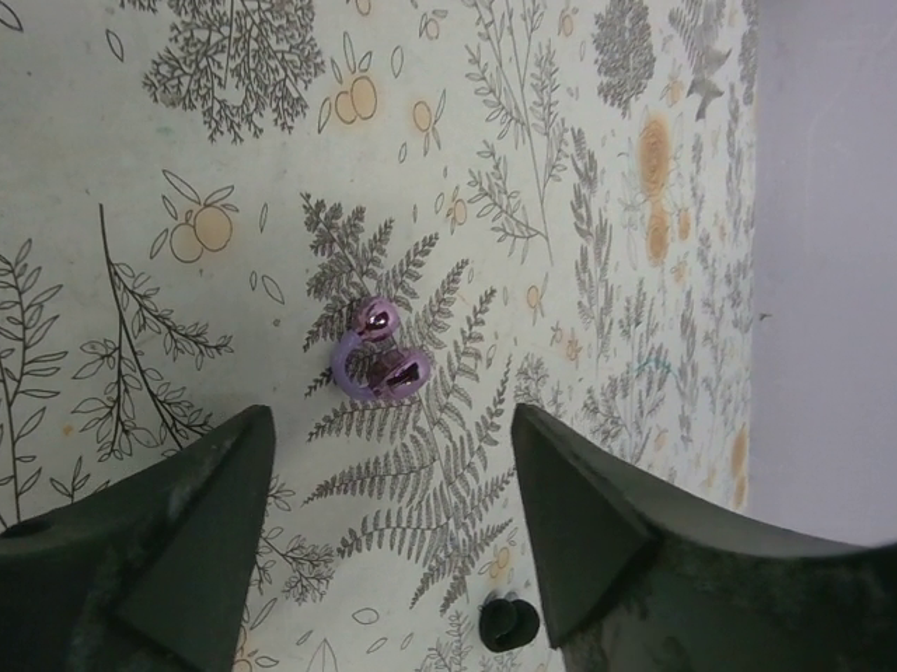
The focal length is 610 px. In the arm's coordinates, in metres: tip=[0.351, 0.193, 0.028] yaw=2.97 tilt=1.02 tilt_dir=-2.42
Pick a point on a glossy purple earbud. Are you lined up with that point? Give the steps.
Glossy purple earbud: pixel (398, 374)
Where the gripper would land, going straight down: (320, 398)
Error right in the image ≈ 0.018 m
Error up in the image ≈ 0.006 m
Image right, in the arm's axes = (cos(yaw), sin(yaw)) = (cos(2.97), sin(2.97)) = (-0.985, 0.171)
Image up, in the arm's axes = (-sin(yaw), cos(yaw)) = (-0.171, -0.985)
Move = error right × image right + error up × image up = 0.018 × (-0.985, 0.171) + 0.006 × (-0.171, -0.985) = (-0.019, -0.003) m
Target = tip + move = (0.351, 0.193) + (-0.019, -0.003) = (0.332, 0.190) m
Distance to move = √((-0.019)² + (-0.003)²) = 0.019 m
Lined up (within 0.02 m)? 0.019 < 0.02, so yes
